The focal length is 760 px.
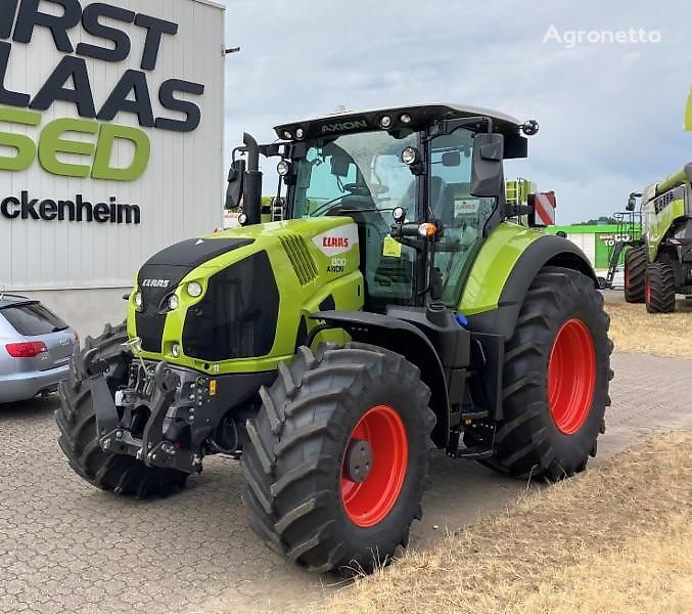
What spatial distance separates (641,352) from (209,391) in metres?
10.4

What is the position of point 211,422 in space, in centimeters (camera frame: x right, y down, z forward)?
(-73, 62, 410)

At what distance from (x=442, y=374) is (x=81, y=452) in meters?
2.34

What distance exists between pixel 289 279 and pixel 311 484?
1.32 meters

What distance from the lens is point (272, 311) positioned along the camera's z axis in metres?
4.33

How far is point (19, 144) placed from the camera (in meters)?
10.4

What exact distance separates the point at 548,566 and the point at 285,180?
3169 mm

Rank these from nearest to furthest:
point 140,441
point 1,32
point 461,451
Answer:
point 140,441 < point 461,451 < point 1,32

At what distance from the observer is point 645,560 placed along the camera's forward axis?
3867 millimetres

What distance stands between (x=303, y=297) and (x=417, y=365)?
80 cm

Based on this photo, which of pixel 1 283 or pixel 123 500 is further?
pixel 1 283

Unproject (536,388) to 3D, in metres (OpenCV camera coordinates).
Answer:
(1.26, 0.54, 5.01)

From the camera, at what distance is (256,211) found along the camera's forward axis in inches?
222

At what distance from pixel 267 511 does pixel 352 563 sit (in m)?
0.53

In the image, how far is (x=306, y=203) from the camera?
543cm

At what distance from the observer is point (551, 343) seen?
5.16 metres

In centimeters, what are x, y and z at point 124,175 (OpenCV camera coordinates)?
(-343, -203, 1173)

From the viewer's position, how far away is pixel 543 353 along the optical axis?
5.06 m

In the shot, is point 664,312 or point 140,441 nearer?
point 140,441

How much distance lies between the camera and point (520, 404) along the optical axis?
502 cm

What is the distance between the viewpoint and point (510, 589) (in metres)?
3.57

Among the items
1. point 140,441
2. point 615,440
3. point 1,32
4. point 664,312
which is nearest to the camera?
point 140,441

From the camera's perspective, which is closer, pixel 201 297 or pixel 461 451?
pixel 201 297
